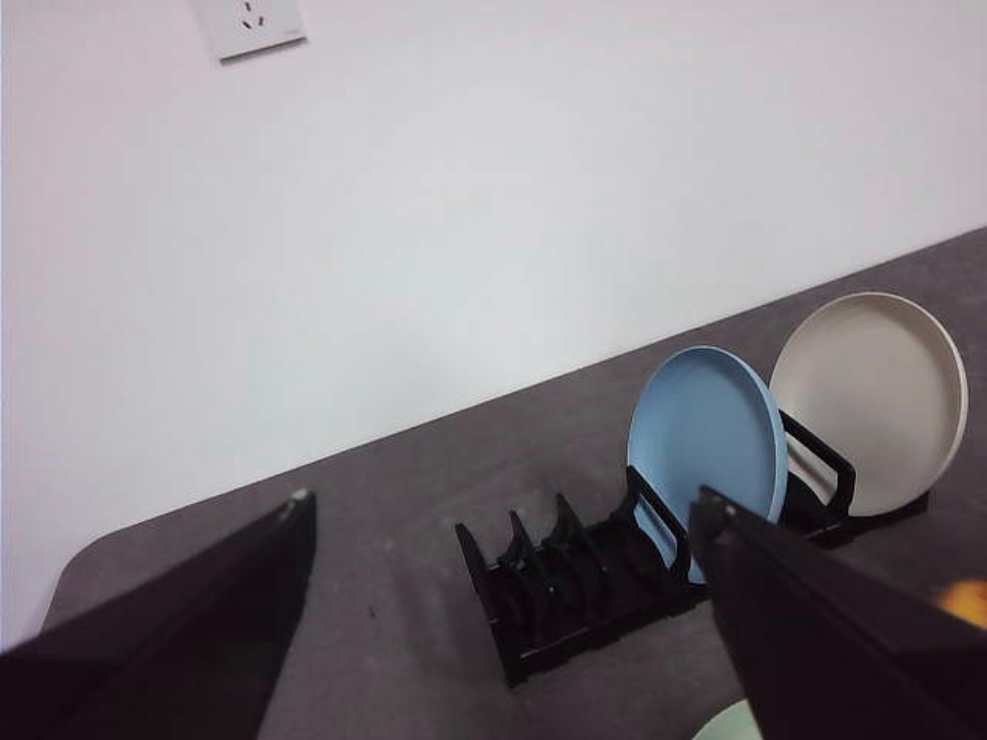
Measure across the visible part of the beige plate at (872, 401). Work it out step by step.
Real size ≈ 18.3 cm
Edges: (822, 308), (936, 480)
Size in the image = √((936 − 822)² + (480 − 308)²) = 206 px
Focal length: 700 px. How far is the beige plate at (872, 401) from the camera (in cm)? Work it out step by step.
Distance from the camera = focal length × real size ÷ size in the image = 700 × 18.3 ÷ 206 = 62.2 cm
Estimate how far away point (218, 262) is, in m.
0.771
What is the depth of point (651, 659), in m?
0.565
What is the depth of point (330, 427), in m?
0.892
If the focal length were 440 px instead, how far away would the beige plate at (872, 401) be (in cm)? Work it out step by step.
Distance from the camera = focal length × real size ÷ size in the image = 440 × 18.3 ÷ 206 = 39.1 cm
